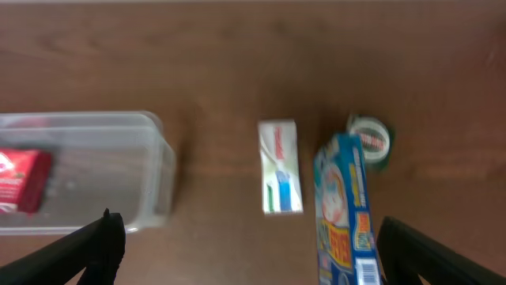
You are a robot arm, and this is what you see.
how much up/down does the arm need to go, in the end effector's frame, to face the blue packet at (345, 236) straight on down by 11.3 centimetres
How far must you still advance to be level with the blue packet at (345, 236)? approx. 11.4 centimetres
For alignment with the container at (109, 150), what lateral step should the arm take? left by 21.3 centimetres
In the direction the gripper is pointing, how far off is the container at (109, 150)? approx. 26.8 centimetres
Should you shift left or right to be lined up with the blue packet at (345, 236)? right
